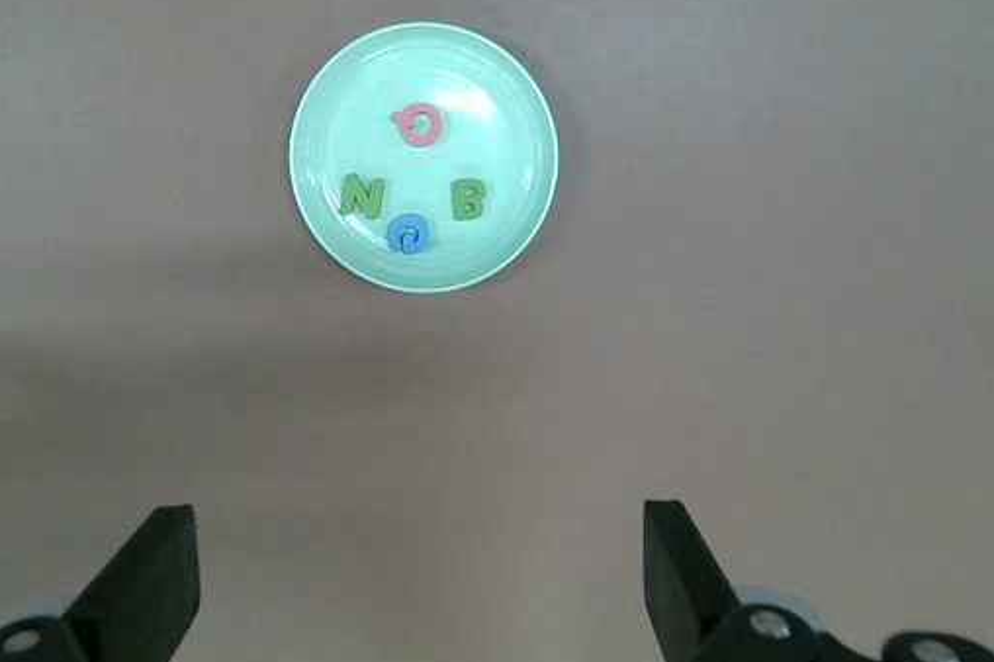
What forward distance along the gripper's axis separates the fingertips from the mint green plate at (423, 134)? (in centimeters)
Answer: About 42.6 centimeters along the axis.
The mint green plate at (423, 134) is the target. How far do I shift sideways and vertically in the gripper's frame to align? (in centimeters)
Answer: Shift 2.1 centimeters to the left and 9.2 centimeters up.
